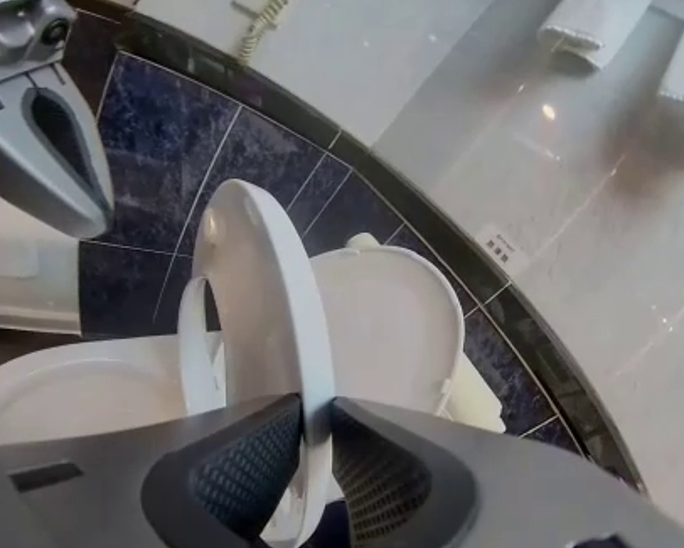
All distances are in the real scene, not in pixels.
(1) Measure how far the point at 322,108 and the point at 455,359 are from each other.
Solution: 20.6 inches
(2) Is the separation between the point at 154,144 and the camera under 6 inches?
Solution: No
(3) Depth reading at the point at 278,253?
Solution: 4.6 inches
(4) how far away is the point at 359,98 from the camera in this shot
Solution: 19.7 inches
(5) Could you estimate how far the point at 455,359 is from the camera?
Solution: 10.6 inches
(6) What's the distance from my viewpoint to the point at 364,169?
Solution: 24.8 inches
(7) Tell me how far into the scene the point at 322,108 sits, measured from the camera.
Solution: 19.0 inches
